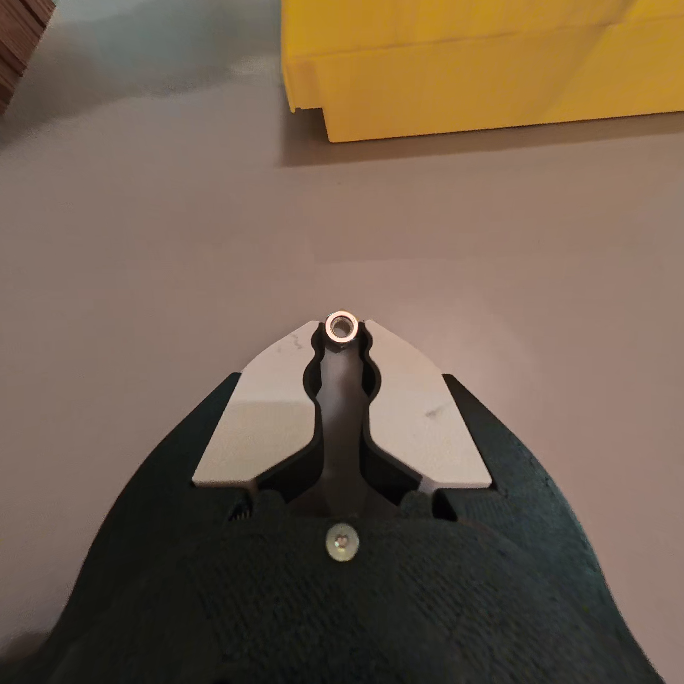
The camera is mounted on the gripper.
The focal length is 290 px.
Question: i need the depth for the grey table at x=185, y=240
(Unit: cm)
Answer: 17.4 centimeters

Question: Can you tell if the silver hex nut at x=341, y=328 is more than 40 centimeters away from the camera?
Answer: no

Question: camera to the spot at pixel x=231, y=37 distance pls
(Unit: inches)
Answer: 8.6 inches

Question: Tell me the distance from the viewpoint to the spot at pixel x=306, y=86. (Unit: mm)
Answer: 148 millimeters

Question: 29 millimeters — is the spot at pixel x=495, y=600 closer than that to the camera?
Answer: no

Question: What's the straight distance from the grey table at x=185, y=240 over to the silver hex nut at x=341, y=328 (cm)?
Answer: 11.2 centimeters

